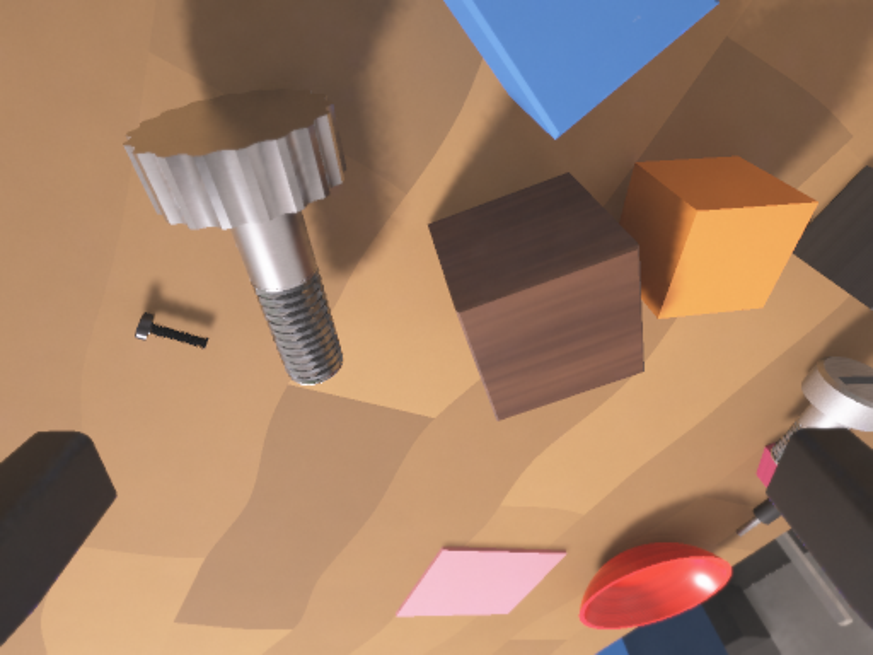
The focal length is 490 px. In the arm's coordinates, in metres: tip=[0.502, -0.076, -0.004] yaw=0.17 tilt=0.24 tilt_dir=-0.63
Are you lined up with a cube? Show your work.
Cube: pixel (544, 294)
Going straight down, the gripper lands at: (394, 242)
Gap right in the picture ~ 0.029 m
Gap up in the picture ~ 0.007 m (measured parallel to the ground, though from here the point appears below the landing spot)
Picture right, in the arm's axes = (cos(yaw), sin(yaw)) = (cos(0.17), sin(0.17)) = (0.986, 0.169)
Picture up, in the arm's axes = (-sin(yaw), cos(yaw)) = (-0.169, 0.986)
Move = gap right * picture right + gap up * picture up = 0.029 * (0.986, 0.169) + 0.007 * (-0.169, 0.986) = (0.027, 0.012) m
Target = tip + move = (0.502, -0.076) + (0.027, 0.012) = (0.529, -0.064) m
Distance to move = sqrt(0.027**2 + 0.012**2) = 0.030 m
Lined up (within 0.02 m)? 0.030 >= 0.02, so no
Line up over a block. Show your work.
Block: pixel (711, 232)
Going straight down, the gripper lands at: (394, 242)
Gap right in the picture ~ 0.072 m
Gap up in the picture ~ 0.012 m
Picture right, in the arm's axes = (cos(yaw), sin(yaw)) = (cos(0.17), sin(0.17)) = (0.986, 0.169)
Picture up, in the arm's axes = (-sin(yaw), cos(yaw)) = (-0.169, 0.986)
Move = gap right * picture right + gap up * picture up = 0.072 * (0.986, 0.169) + 0.012 * (-0.169, 0.986) = (0.069, 0.024) m
Target = tip + move = (0.502, -0.076) + (0.069, 0.024) = (0.571, -0.052) m
Distance to move = sqrt(0.069**2 + 0.024**2) = 0.073 m
Lined up already (within 0.02 m)? 0.073 >= 0.02, so no
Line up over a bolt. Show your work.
Bolt: pixel (254, 181)
Going straight down, the gripper lands at: (394, 242)
Gap right in the picture ~ -0.025 m
Gap up in the picture ~ 0.036 m
Picture right, in the arm's axes = (cos(yaw), sin(yaw)) = (cos(0.17), sin(0.17)) = (0.986, 0.169)
Picture up, in the arm's axes = (-sin(yaw), cos(yaw)) = (-0.169, 0.986)
Move = gap right * picture right + gap up * picture up = -0.025 * (0.986, 0.169) + 0.036 * (-0.169, 0.986) = (-0.031, 0.031) m
Target = tip + move = (0.502, -0.076) + (-0.031, 0.031) = (0.471, -0.045) m
Distance to move = sqrt((-0.031)**2 + 0.031**2) = 0.044 m
Lined up already (within 0.02 m)? 0.044 >= 0.02, so no
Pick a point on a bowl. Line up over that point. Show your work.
Bowl: pixel (652, 585)
Going straight down, the gripper lands at: (394, 242)
Gap right in the picture ~ 0.149 m
Gap up in the picture ~ -0.261 m
Picture right, in the arm's axes = (cos(yaw), sin(yaw)) = (cos(0.17), sin(0.17)) = (0.986, 0.169)
Picture up, in the arm's axes = (-sin(yaw), cos(yaw)) = (-0.169, 0.986)
Move = gap right * picture right + gap up * picture up = 0.149 * (0.986, 0.169) + (-0.261) * (-0.169, 0.986) = (0.191, -0.232) m
Target = tip + move = (0.502, -0.076) + (0.191, -0.232) = (0.693, -0.308) m
Distance to move = sqrt(0.191**2 + (-0.232)**2) = 0.301 m
Lined up already (within 0.02 m)? 0.301 >= 0.02, so no
